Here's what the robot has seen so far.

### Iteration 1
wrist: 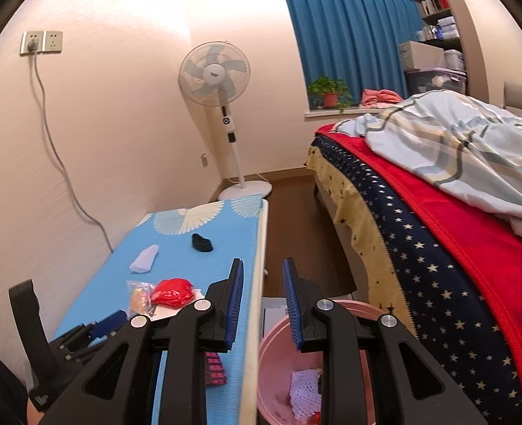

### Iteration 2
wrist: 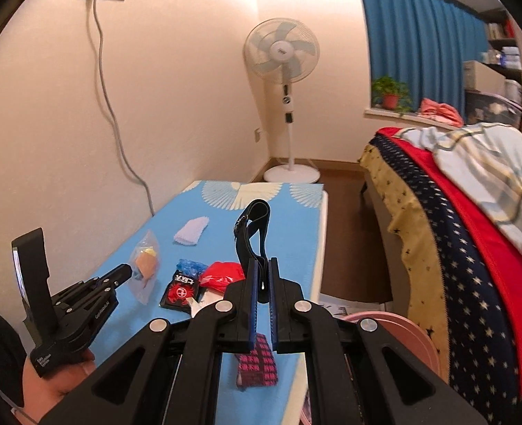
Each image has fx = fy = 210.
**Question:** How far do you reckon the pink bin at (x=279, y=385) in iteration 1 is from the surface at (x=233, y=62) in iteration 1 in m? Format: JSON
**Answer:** {"estimate_m": 1.449}

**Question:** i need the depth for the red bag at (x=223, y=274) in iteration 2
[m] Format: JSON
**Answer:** {"estimate_m": 0.333}

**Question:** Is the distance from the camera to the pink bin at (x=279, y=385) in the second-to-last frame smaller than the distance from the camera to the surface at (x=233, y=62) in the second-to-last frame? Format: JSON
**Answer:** {"estimate": true}

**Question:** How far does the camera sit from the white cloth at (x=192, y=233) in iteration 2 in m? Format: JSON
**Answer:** {"estimate_m": 0.475}

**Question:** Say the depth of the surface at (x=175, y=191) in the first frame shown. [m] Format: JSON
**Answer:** {"estimate_m": 0.988}

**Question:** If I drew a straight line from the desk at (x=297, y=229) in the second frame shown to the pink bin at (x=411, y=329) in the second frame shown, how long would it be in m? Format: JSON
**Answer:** {"estimate_m": 0.323}

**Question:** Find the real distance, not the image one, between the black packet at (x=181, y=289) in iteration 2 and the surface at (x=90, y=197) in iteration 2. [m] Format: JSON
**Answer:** {"estimate_m": 0.296}

